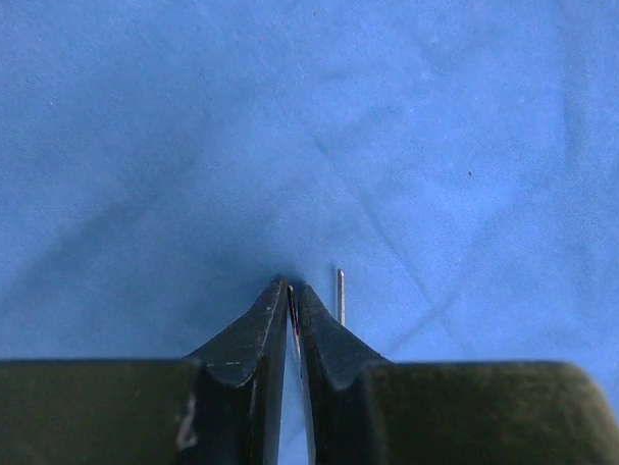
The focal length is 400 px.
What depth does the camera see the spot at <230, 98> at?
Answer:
11.6 centimetres.
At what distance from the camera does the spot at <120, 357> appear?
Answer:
14.1 centimetres.
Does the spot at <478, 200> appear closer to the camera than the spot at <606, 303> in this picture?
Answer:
Yes.
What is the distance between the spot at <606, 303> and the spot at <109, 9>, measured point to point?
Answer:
23.4 centimetres.
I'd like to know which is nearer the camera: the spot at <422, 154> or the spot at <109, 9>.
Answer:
The spot at <109, 9>.
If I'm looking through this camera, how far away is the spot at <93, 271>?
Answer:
12.6 centimetres.
